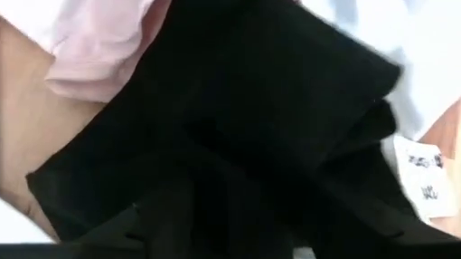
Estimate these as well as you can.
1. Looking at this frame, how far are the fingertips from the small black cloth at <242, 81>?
Distance is 3.6 centimeters.
